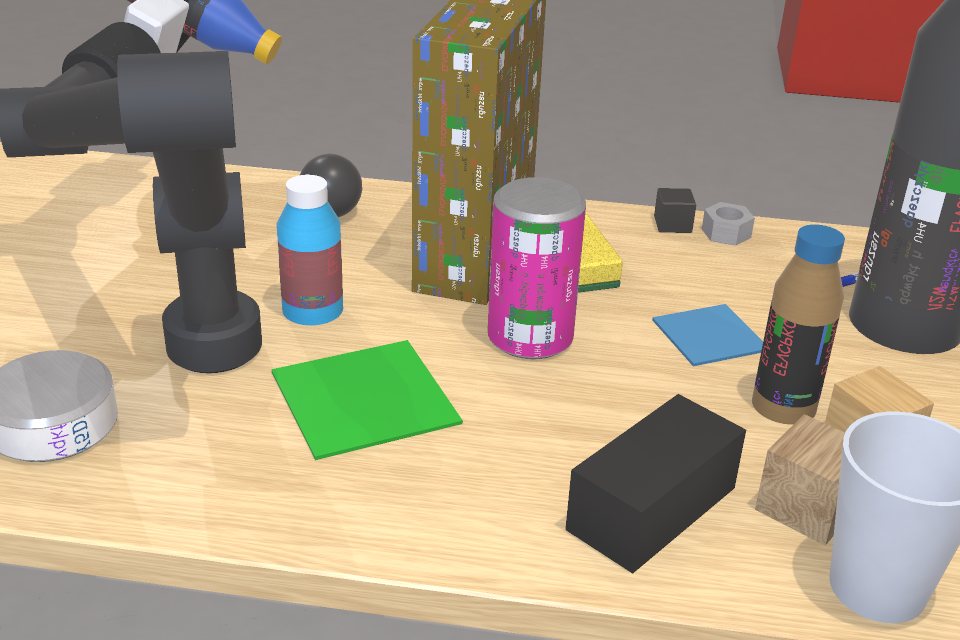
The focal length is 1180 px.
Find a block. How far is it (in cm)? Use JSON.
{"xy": [803, 479], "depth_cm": 71.7}
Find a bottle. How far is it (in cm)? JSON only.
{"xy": [801, 328], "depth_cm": 78.5}
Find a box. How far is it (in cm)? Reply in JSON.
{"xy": [470, 135], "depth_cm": 86.8}
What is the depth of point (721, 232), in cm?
103.7
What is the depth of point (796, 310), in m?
0.78
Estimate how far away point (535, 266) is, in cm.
83.5
